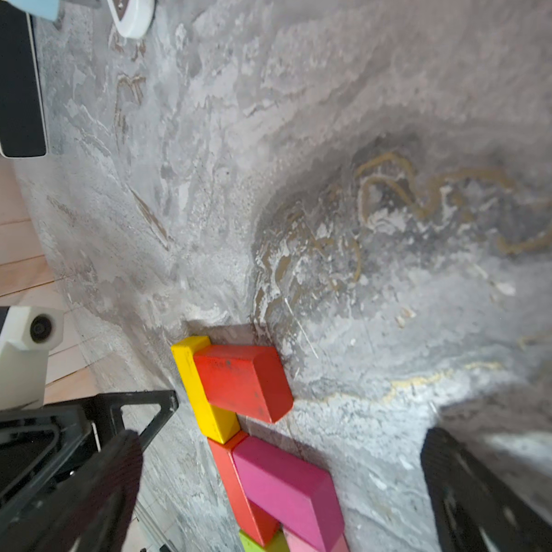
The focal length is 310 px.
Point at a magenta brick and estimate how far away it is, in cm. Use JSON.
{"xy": [288, 485], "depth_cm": 14.3}
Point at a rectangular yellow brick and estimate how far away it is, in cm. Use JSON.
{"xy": [217, 422], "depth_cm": 18.2}
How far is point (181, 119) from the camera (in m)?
0.144
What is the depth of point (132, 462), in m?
0.092
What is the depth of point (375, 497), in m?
0.126
